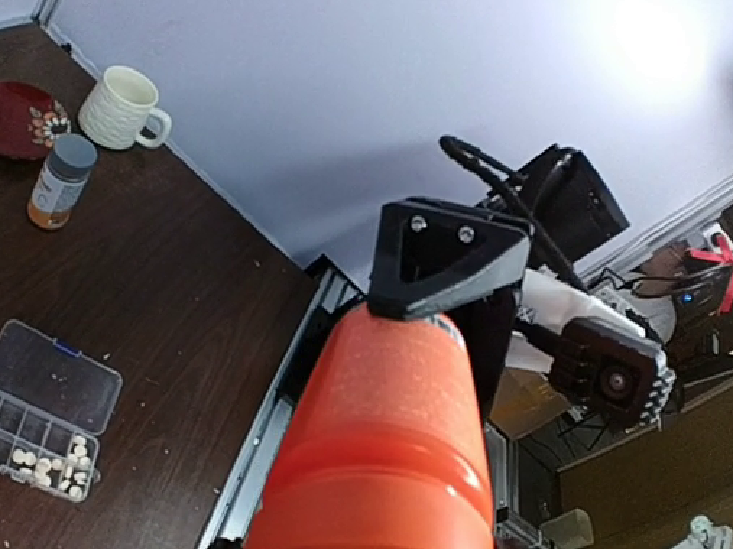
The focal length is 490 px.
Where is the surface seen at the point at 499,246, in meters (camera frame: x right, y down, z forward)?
(0.051, -0.011, 0.183)

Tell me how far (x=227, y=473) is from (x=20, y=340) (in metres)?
0.260

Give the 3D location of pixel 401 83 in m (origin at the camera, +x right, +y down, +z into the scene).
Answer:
(0.051, -0.284, 0.684)

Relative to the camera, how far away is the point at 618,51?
594 millimetres

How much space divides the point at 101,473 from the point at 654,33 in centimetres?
87.5

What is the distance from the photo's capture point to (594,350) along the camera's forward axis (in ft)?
0.621

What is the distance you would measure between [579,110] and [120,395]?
70.6cm

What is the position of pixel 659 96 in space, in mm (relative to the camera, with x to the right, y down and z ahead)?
(437, -275, 608)

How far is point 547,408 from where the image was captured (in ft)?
3.055

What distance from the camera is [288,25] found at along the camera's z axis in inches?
26.14

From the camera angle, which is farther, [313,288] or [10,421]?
[313,288]

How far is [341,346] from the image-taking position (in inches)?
5.35

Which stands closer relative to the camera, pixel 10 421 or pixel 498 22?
pixel 10 421

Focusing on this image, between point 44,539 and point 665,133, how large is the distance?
916mm

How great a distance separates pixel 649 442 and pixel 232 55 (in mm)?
3090

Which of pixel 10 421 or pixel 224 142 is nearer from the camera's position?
pixel 10 421

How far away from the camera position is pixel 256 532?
75 mm

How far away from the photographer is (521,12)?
1.965 ft

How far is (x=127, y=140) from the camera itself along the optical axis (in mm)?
638

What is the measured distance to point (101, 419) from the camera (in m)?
0.397

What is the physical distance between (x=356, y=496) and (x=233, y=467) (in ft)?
1.577

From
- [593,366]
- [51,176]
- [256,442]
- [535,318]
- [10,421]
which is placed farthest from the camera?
[256,442]

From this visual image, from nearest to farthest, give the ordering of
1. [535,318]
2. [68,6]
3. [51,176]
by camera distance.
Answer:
[535,318] → [51,176] → [68,6]
